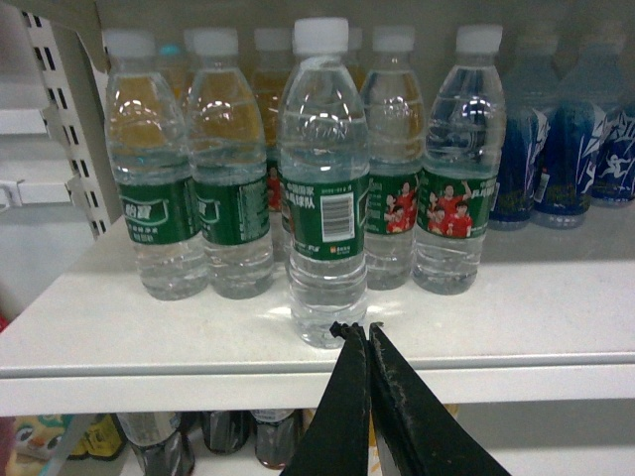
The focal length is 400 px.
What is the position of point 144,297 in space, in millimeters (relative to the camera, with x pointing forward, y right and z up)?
(374, -171, -48)

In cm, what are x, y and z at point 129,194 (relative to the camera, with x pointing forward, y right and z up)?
(31.6, -15.7, 4.1)

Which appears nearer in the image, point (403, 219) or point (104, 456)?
point (403, 219)

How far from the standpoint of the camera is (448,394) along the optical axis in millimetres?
305

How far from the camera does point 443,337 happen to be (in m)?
0.325

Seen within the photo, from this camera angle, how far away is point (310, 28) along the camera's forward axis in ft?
0.749

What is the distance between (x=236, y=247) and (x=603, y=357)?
30.7 cm

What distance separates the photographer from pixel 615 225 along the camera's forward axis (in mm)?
510

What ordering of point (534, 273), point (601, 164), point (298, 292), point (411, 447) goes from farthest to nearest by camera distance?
point (601, 164)
point (534, 273)
point (298, 292)
point (411, 447)

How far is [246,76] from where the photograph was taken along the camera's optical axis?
0.359 metres

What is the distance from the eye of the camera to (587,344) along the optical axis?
31.7 cm

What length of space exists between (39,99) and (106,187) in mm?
139

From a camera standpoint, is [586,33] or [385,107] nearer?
[385,107]

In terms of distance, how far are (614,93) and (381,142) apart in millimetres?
302

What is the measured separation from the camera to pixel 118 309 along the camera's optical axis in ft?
1.174

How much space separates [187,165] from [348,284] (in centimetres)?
16.3

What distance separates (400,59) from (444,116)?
0.182ft

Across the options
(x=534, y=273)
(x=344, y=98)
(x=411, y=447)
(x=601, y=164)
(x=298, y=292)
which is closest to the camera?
(x=411, y=447)

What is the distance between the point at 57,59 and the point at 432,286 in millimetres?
537

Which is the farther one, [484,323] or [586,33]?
[586,33]

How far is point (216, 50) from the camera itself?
286mm

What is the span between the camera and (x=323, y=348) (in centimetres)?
31.4

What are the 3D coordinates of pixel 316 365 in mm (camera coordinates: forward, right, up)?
(301, -7, -90)
